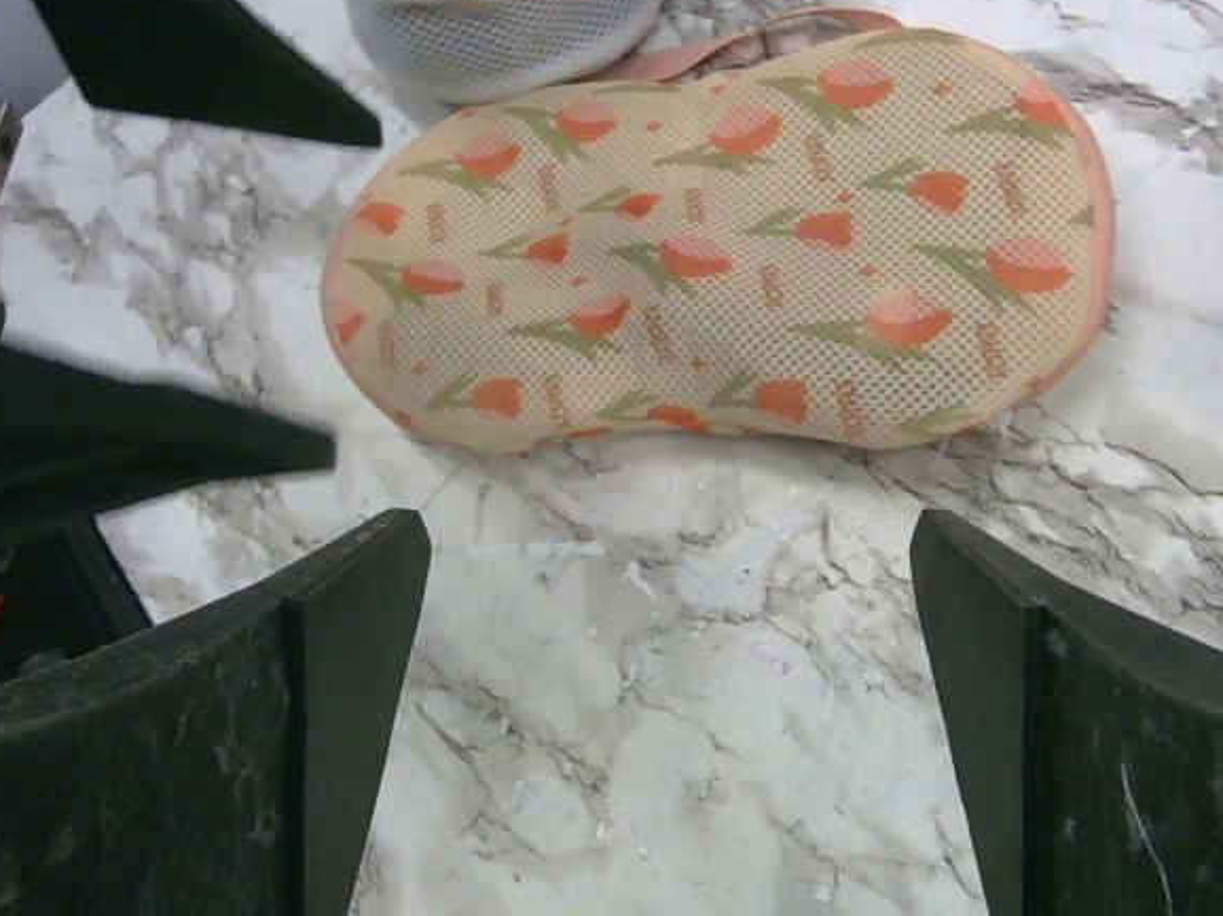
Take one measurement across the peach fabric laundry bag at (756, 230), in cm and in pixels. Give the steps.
True span: about 31.7 cm
Edge pixels: (336, 235), (1113, 226)
Span in the image = sqrt((1113 - 336)^2 + (235 - 226)^2) = 777 px
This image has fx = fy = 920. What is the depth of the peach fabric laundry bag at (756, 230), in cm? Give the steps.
Depth = focal length * true span / span in the image = 920 * 31.7 / 777 = 37.5 cm
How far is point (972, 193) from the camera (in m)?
0.339
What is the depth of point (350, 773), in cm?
11.6
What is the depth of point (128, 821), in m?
0.072
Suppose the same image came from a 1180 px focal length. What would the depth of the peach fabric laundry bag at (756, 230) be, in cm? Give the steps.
Depth = focal length * true span / span in the image = 1180 * 31.7 / 777 = 48.1 cm
